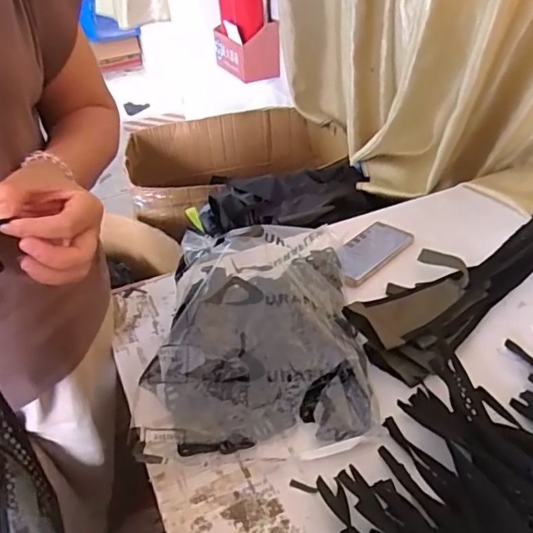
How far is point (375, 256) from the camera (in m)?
0.81
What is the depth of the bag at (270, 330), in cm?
63.2
